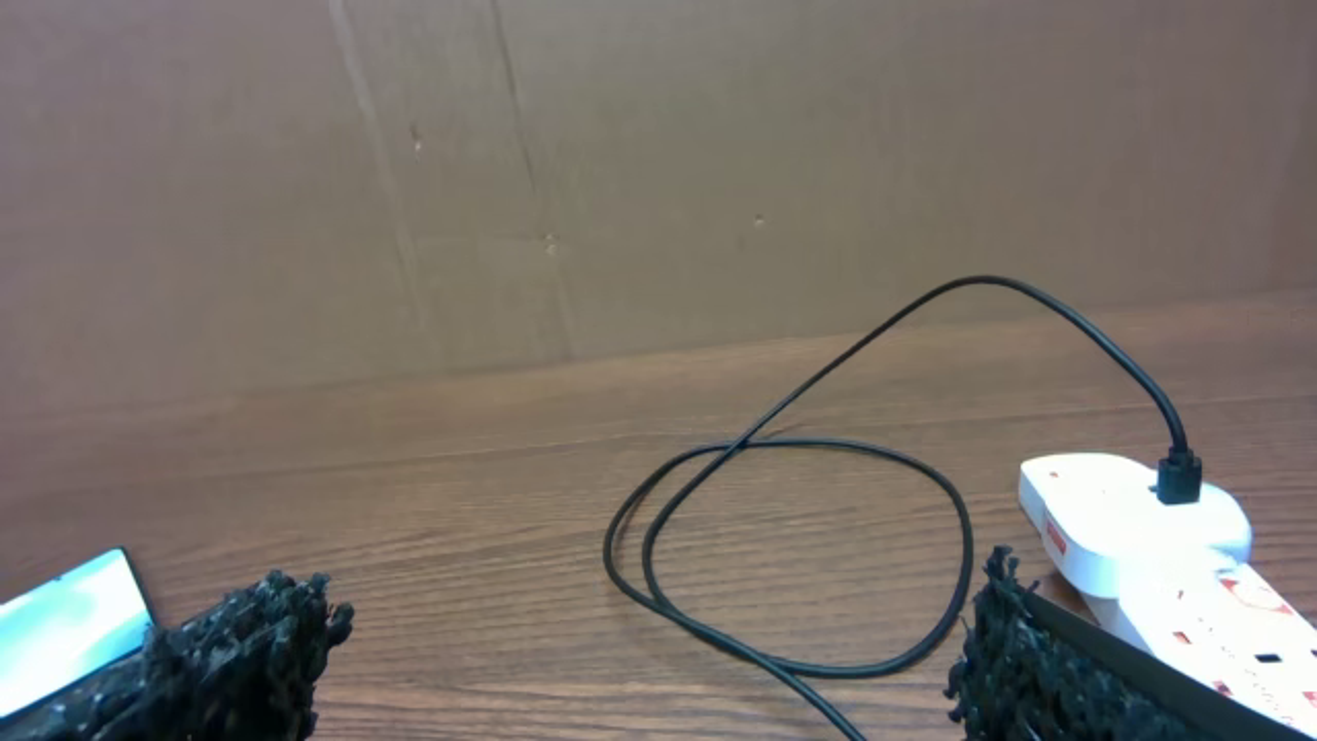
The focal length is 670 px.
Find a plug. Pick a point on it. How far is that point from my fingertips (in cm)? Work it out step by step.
Where the fingertips would meet: pixel (650, 613), depth ≈ 9.5 cm
Plug: pixel (1182, 464), depth ≈ 26.4 cm
Ahead = object depth - fingertip depth = 26.4 - 9.5 = 16.9 cm
Right of the fingertips ≈ 21.2 cm
Down from the fingertips ≈ 0.4 cm
Distance = √(ahead² + right² + down²) = √(16.9² + 21.2² + 0.4²) = 27.1 cm
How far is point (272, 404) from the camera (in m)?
0.691
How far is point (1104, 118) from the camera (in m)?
0.522
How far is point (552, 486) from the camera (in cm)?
46.5
